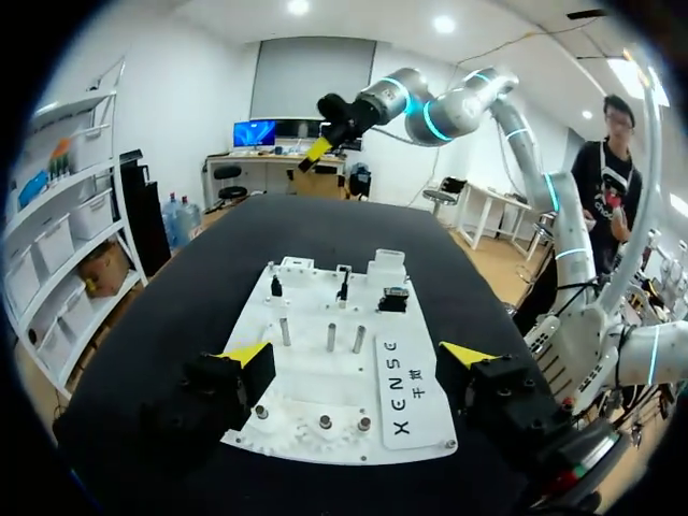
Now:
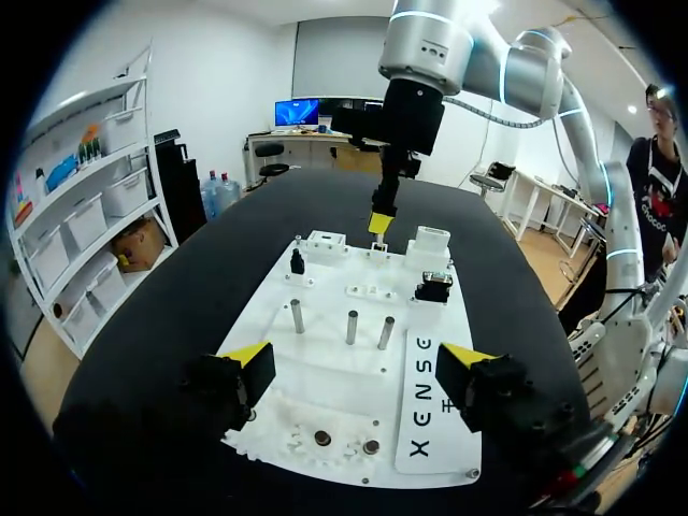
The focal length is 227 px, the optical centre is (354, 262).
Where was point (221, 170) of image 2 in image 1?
[182, 192]
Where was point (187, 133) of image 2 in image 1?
[149, 154]
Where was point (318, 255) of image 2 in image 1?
[292, 279]
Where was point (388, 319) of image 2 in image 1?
[360, 328]
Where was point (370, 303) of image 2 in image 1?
[341, 317]
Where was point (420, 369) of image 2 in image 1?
[390, 366]
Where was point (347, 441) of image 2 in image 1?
[343, 426]
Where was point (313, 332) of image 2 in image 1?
[297, 344]
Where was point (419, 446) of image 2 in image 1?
[401, 426]
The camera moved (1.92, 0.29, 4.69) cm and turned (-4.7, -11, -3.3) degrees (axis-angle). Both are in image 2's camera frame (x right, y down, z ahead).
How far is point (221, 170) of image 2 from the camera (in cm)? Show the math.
Match in image 1: (182, 192)
Lens distortion: too large to triangulate
Depth by eye ≈ 202.7 cm
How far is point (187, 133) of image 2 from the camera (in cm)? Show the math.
Match in image 1: (149, 154)
Lens distortion: too large to triangulate
Depth by eye ≈ 140.5 cm
